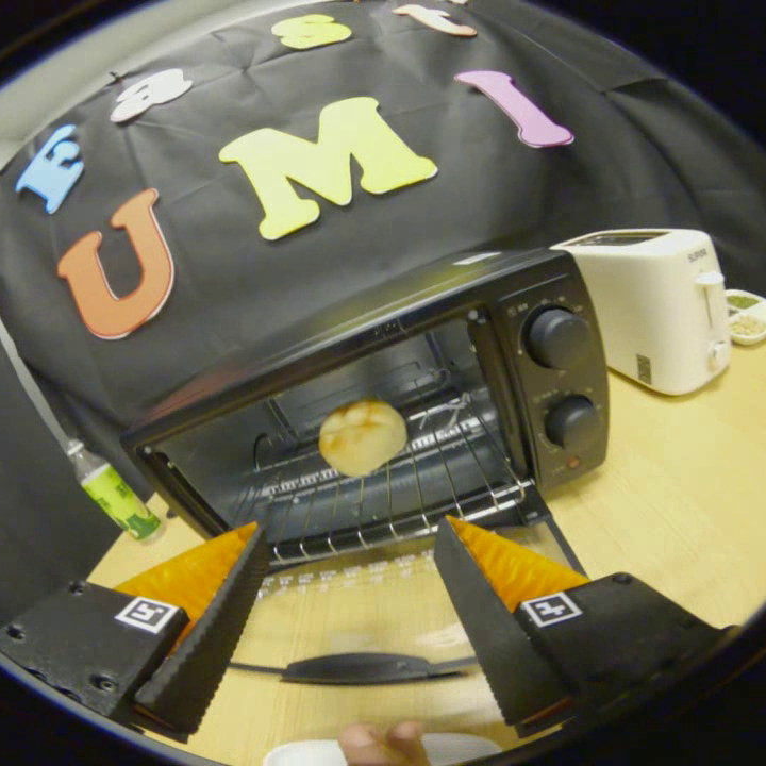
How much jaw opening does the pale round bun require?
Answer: about 65 millimeters
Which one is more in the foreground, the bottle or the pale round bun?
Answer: the pale round bun
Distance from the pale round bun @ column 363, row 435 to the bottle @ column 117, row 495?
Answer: about 356 millimeters
